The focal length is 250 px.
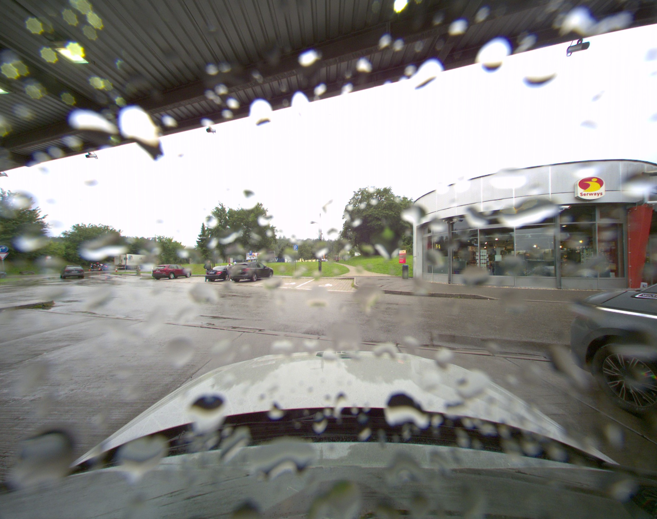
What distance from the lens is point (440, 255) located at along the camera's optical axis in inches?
817

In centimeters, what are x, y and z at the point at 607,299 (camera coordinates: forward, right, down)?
(264, 295, 44)

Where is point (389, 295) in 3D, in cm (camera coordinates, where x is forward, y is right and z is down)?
(1043, 240, 155)

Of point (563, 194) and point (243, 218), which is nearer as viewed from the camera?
point (563, 194)

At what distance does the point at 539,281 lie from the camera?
11173mm

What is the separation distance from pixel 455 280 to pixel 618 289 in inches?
465

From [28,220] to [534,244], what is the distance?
68007mm

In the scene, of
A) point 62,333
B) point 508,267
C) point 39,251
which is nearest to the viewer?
point 62,333

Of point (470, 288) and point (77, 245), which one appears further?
point (77, 245)

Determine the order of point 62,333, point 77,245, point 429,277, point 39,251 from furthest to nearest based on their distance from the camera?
point 77,245 > point 39,251 > point 429,277 > point 62,333

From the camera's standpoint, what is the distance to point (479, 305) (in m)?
8.09

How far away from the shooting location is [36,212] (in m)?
41.6

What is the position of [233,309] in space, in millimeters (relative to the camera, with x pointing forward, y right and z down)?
(7795, -3160, 1617)

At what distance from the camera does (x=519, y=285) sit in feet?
37.8

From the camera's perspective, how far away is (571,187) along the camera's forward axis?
10.5m

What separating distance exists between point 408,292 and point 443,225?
26.7 feet

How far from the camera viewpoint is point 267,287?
616 inches

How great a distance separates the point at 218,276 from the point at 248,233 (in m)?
37.9

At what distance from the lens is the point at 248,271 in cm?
1988

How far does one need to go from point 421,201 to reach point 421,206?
1.23ft

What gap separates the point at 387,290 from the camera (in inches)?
439

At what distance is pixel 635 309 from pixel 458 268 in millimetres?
12513

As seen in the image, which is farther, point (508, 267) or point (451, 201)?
point (451, 201)
